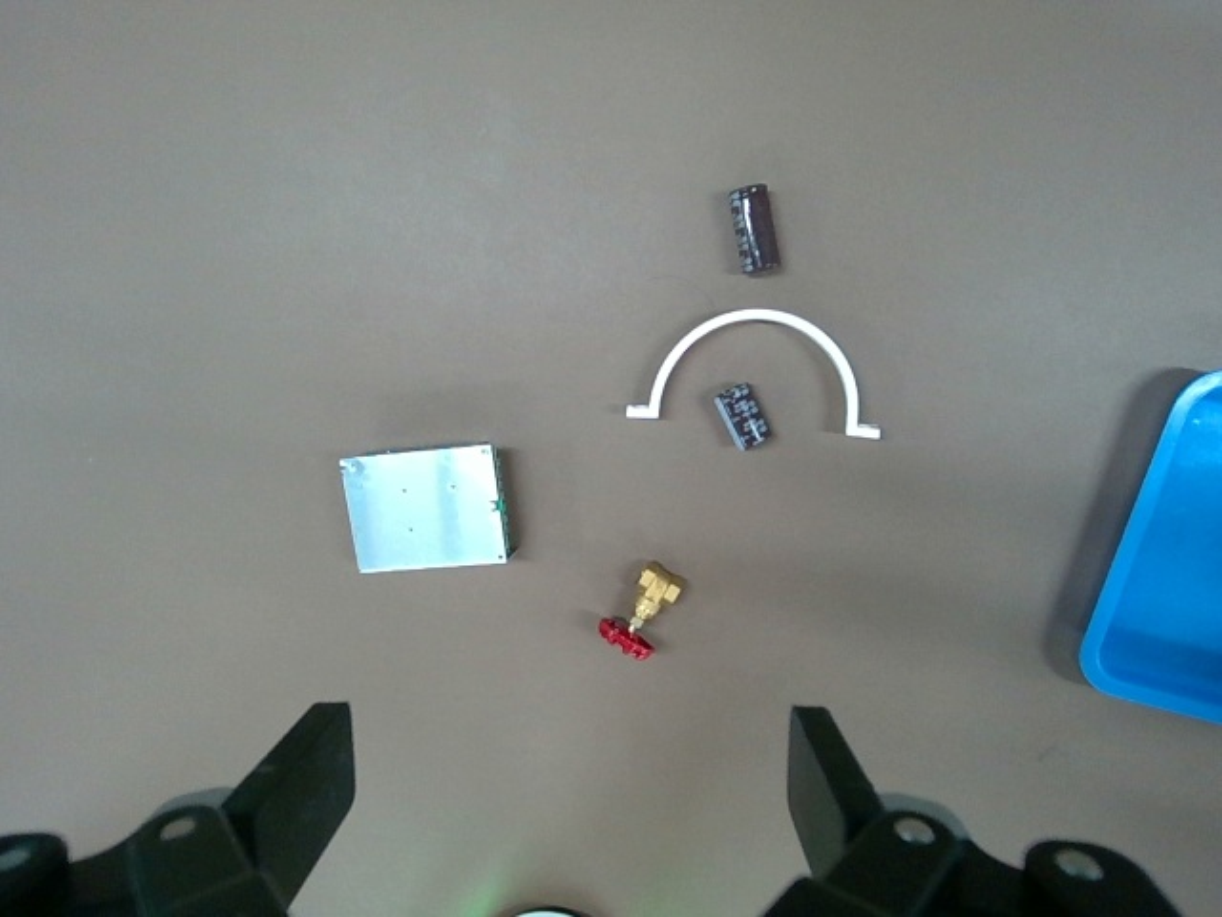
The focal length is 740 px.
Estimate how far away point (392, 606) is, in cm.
66.5
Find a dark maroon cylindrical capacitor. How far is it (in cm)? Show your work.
Position in the image: (749, 201)
Edge pixels: (746, 185), (762, 272)
Span in pixels = sqrt((762 - 746)**2 + (272 - 185)**2) = 88 px
Physical span ~ 6.4 cm
Depth = focal length * physical span / span in pixels = 740 * 6.4 / 88 = 53.8 cm
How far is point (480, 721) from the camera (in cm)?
67.7
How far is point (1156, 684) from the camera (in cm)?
58.5
